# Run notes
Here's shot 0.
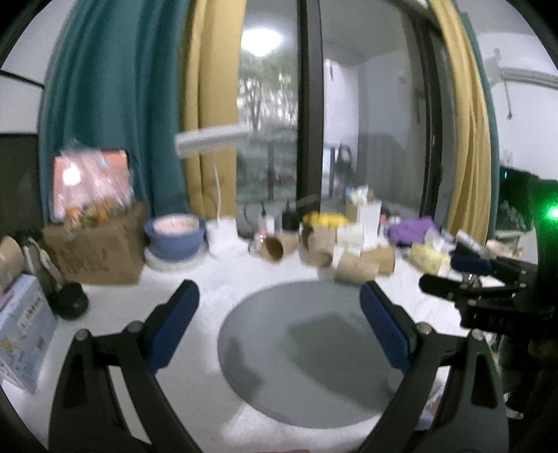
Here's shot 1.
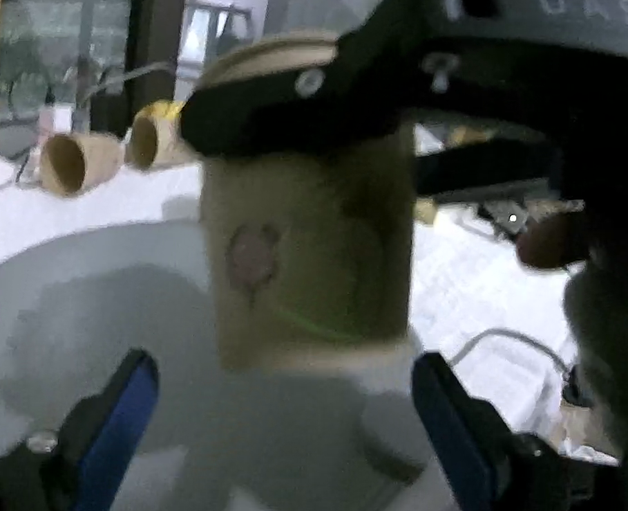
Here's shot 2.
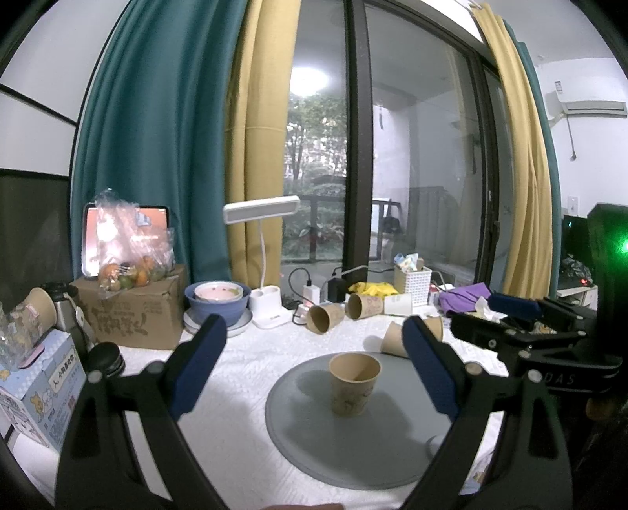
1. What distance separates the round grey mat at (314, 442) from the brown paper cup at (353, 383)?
about 4.0 inches
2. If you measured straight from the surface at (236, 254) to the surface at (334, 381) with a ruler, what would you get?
about 16.7 inches
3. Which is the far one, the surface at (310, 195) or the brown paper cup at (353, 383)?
the surface at (310, 195)
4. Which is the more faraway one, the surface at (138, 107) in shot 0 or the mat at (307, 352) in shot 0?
the surface at (138, 107) in shot 0
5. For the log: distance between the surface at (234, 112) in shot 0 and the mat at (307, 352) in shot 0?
about 21.5 inches
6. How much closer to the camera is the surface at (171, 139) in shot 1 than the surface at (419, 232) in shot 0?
4.5 inches
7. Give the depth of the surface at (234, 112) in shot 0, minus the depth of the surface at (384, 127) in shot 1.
16.1 inches
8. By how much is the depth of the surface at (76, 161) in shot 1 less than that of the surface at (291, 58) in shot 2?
3.1 inches
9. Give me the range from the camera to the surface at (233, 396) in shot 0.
about 7.6 inches
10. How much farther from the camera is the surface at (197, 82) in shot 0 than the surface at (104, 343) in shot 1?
7.8 inches
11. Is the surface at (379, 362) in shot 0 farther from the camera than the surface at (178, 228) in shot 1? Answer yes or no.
no
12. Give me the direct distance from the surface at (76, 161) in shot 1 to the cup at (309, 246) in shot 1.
about 16.8 inches
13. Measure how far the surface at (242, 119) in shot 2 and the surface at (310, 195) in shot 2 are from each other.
about 14.0 inches
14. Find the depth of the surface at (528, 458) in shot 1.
about 2.8 inches
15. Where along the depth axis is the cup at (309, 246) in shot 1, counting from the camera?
about 3.8 inches
